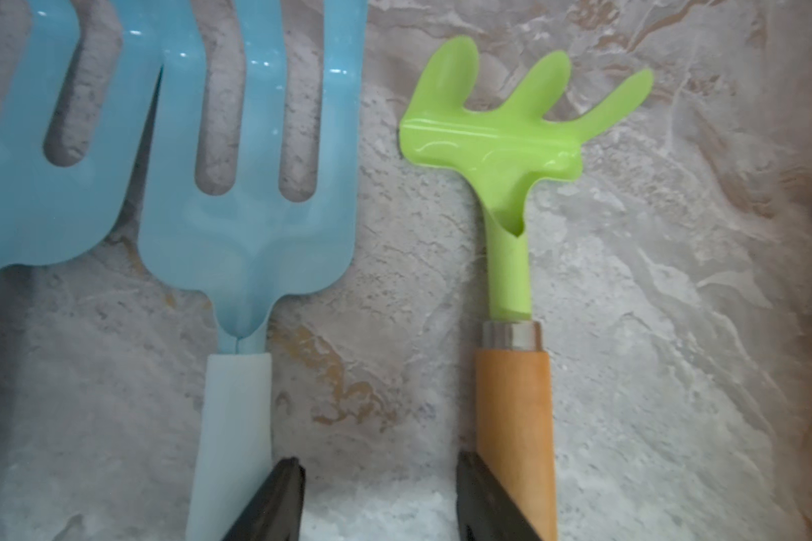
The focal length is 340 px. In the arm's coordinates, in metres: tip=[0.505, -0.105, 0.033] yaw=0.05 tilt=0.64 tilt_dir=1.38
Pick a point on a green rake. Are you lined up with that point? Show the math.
Green rake: pixel (514, 412)
Where the gripper would land if it went straight down: (370, 445)
Error right in the picture ≈ 0.040 m
Error up in the picture ≈ 0.012 m
Picture right, in the arm's axes = (cos(yaw), sin(yaw)) = (cos(0.05), sin(0.05)) = (0.999, 0.050)
Picture up, in the arm's axes = (-sin(yaw), cos(yaw)) = (-0.050, 0.999)
Move = error right × picture right + error up × picture up = 0.040 × (0.999, 0.050) + 0.012 × (-0.050, 0.999) = (0.039, 0.014) m
New position = tip + move = (0.505, -0.105) + (0.039, 0.014) = (0.544, -0.091) m
Distance to move = √(0.039² + 0.014²) = 0.041 m
Lined up (within 0.02 m)? 0.041 ≥ 0.02, so no
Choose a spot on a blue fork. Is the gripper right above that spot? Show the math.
Blue fork: pixel (248, 229)
Where the gripper would land if it went straight down: (370, 445)
Error right in the picture ≈ -0.040 m
Error up in the picture ≈ 0.064 m
Picture right, in the arm's axes = (cos(yaw), sin(yaw)) = (cos(0.05), sin(0.05)) = (0.999, 0.050)
Picture up, in the arm's axes = (-sin(yaw), cos(yaw)) = (-0.050, 0.999)
Move = error right × picture right + error up × picture up = -0.040 × (0.999, 0.050) + 0.064 × (-0.050, 0.999) = (-0.043, 0.062) m
New position = tip + move = (0.505, -0.105) + (-0.043, 0.062) = (0.462, -0.043) m
Distance to move = √((-0.043)² + 0.062²) = 0.075 m
Lined up (within 0.02 m)? 0.075 ≥ 0.02, so no
